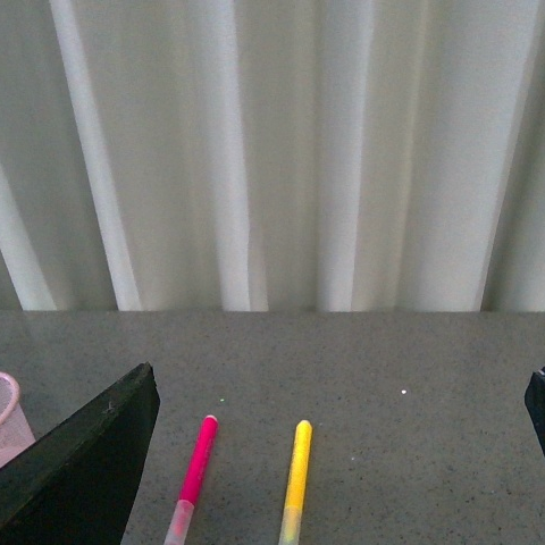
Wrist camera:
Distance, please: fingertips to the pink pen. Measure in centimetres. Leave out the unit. 36.1
